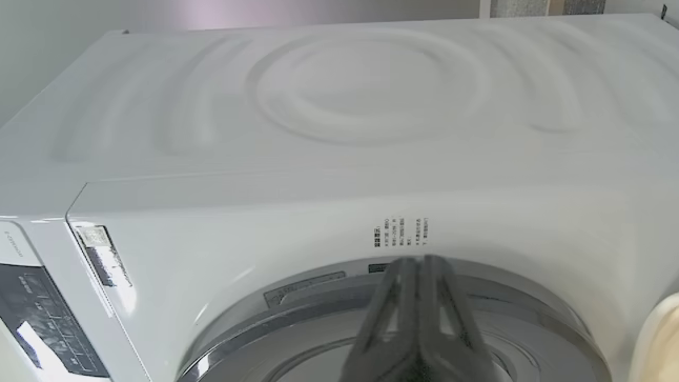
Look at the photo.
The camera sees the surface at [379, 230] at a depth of forty-three centimetres.
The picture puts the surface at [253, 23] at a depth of one hundred twenty-six centimetres.
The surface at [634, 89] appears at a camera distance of fifty-three centimetres.
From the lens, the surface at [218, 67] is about sixty-five centimetres away.
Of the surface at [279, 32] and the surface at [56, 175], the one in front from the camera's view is the surface at [56, 175].
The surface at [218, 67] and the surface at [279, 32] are thirteen centimetres apart.
